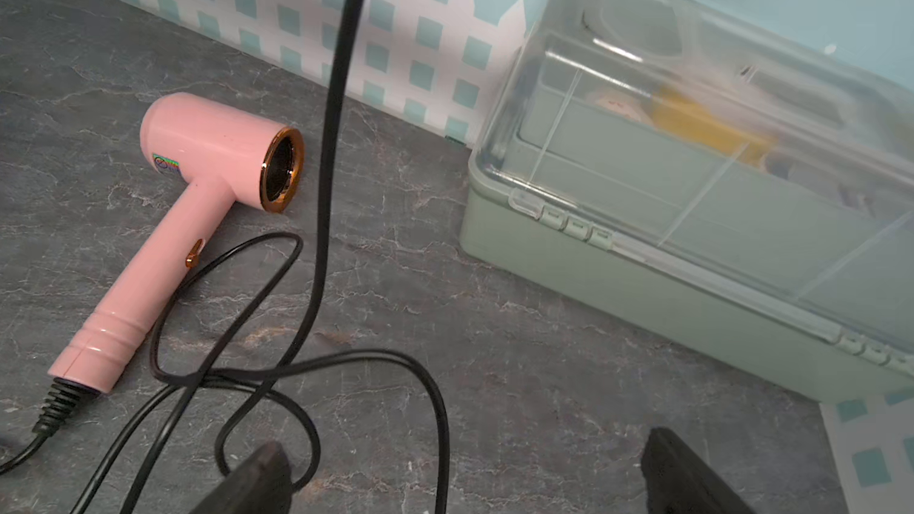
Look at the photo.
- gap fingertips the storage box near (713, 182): 0.265 metres
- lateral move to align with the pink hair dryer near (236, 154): left 0.188 metres
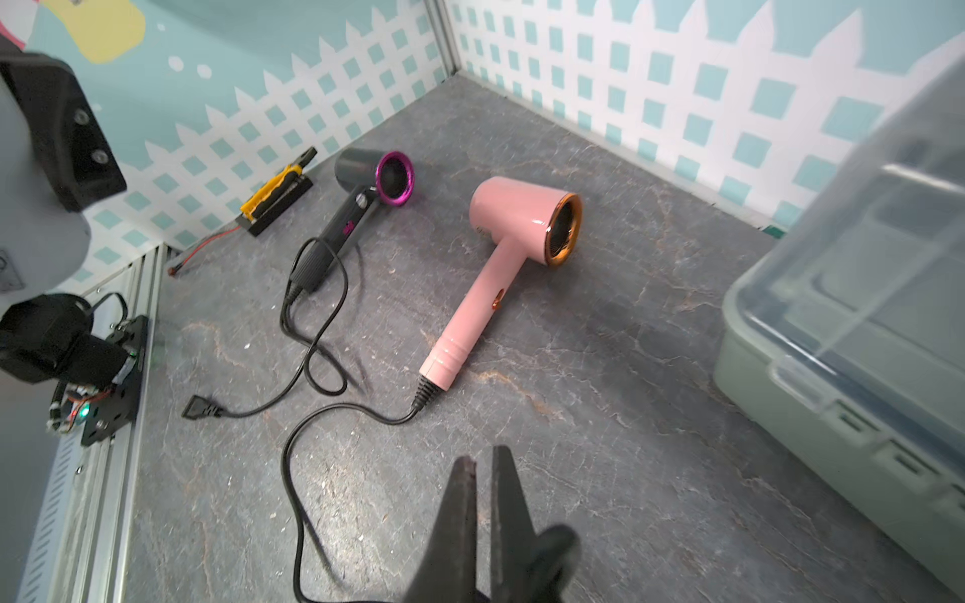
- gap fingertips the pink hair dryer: 0.282 metres
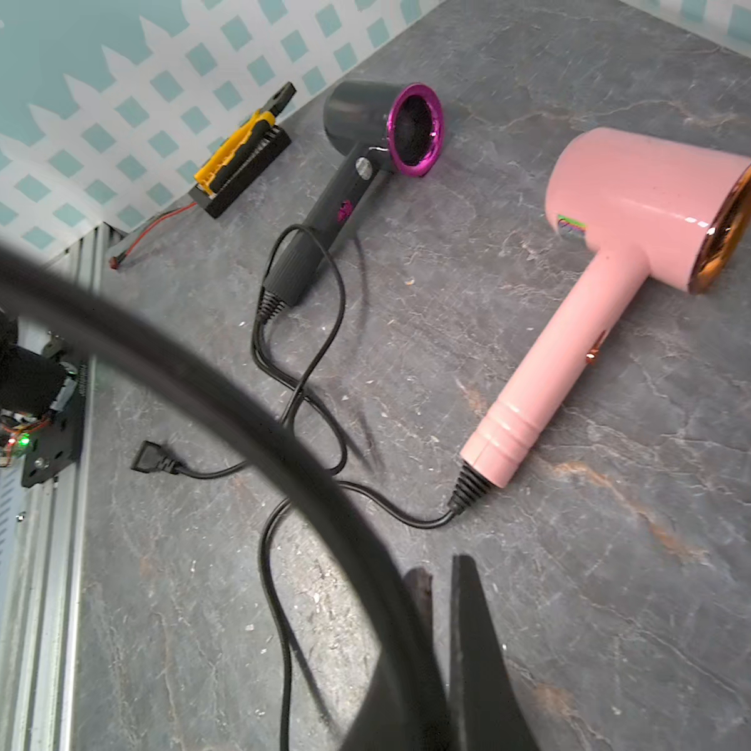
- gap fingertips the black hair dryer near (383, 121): 0.388 metres
